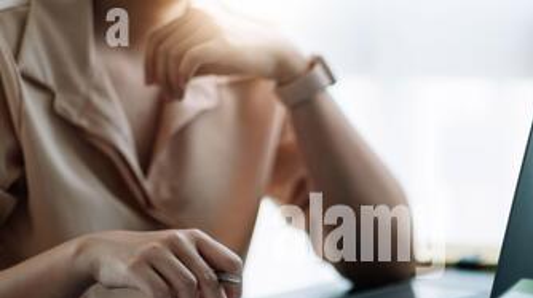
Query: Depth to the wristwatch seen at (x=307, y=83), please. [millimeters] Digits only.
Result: 1289
